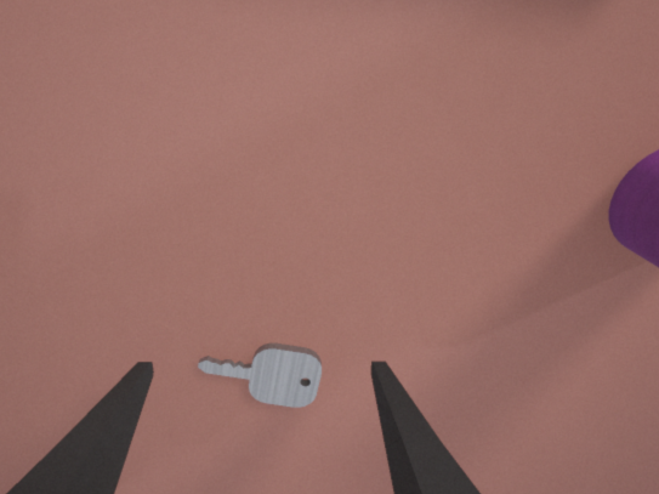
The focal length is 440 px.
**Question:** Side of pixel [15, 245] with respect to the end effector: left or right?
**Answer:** left

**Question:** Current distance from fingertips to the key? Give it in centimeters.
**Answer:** 2.9

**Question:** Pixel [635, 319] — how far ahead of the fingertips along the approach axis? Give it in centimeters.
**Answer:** 2.1

